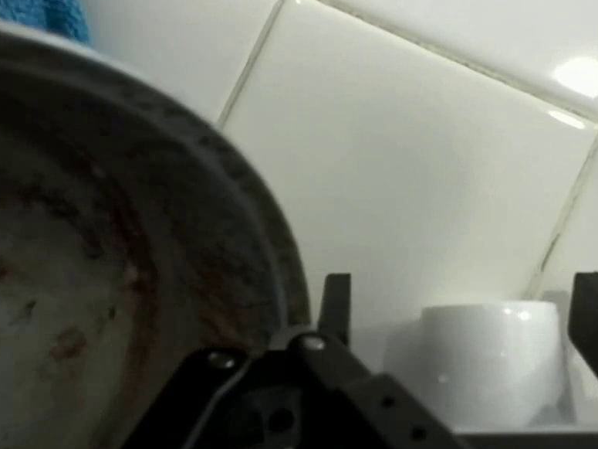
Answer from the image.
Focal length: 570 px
The wide grey-rimmed pan at column 20, row 284 is how far from the camera?
Answer:
18.2cm
Find the distance between the surface at column 108, row 329 and the camera.
Answer:
18.3cm
What is the Euclidean distance between the wide grey-rimmed pan at column 20, row 284 and the surface at column 108, row 329?
Answer:
2.9cm
I need to know: is the surface at column 35, row 425 over 9.8cm from the camera?
Answer:
Yes
